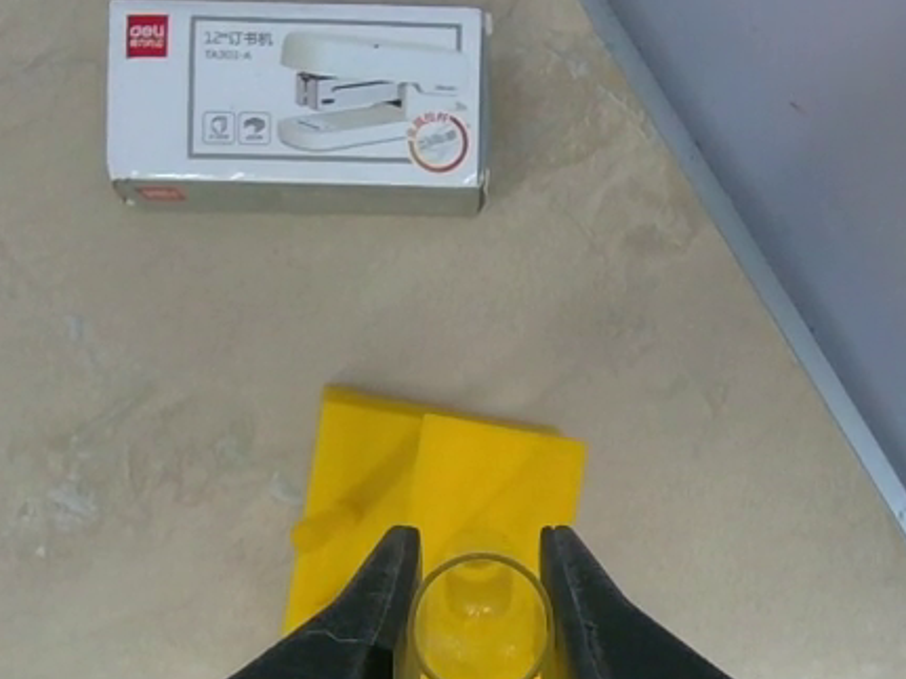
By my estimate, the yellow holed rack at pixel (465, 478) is 21 centimetres from the camera.
